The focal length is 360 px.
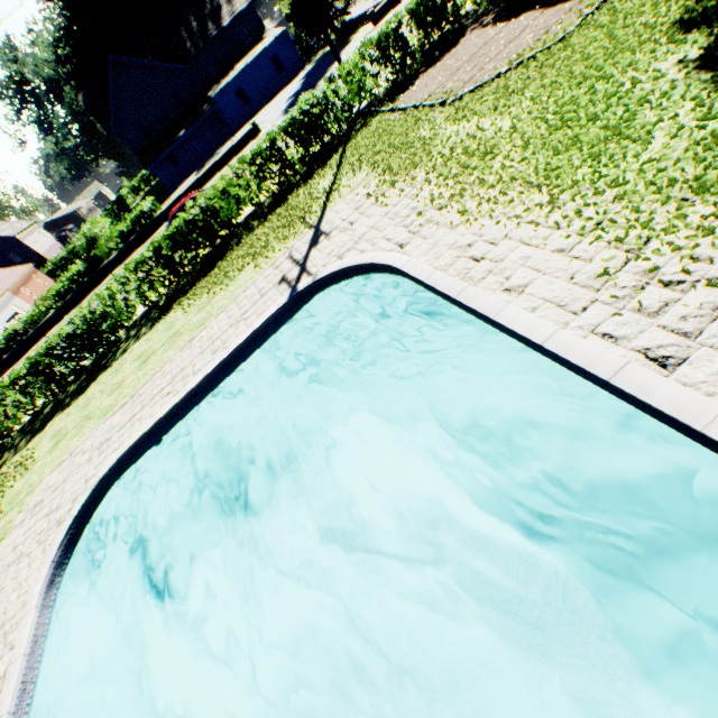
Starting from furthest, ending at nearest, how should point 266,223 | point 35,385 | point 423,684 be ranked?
point 35,385, point 266,223, point 423,684

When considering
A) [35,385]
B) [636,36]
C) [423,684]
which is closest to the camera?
[423,684]

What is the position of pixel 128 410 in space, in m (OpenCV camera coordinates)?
(-6.60, 1.46, 10.28)

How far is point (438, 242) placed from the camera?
6.80m

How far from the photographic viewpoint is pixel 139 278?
47.0 feet

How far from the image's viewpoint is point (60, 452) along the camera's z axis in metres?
11.3

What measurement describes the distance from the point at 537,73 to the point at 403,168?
3652mm

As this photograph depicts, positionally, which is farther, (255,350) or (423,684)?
(255,350)

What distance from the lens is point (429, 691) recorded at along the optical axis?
5.18m

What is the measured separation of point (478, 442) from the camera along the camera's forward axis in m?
7.07

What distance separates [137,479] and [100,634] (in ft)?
10.5

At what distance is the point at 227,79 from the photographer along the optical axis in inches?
1468

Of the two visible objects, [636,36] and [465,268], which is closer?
[465,268]

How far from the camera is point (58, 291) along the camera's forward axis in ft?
88.8

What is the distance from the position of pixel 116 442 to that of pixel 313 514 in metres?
5.65

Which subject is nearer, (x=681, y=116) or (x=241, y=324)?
(x=681, y=116)

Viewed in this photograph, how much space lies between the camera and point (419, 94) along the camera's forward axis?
12.5 m

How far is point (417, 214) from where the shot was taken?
7.71 m

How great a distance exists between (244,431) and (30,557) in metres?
5.39

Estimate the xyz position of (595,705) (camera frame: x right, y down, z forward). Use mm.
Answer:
(2788, 4086, 4238)

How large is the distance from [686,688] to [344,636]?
4668 millimetres

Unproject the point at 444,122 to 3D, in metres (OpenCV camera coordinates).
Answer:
(2.35, -6.45, 9.81)

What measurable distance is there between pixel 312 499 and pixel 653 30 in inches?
470
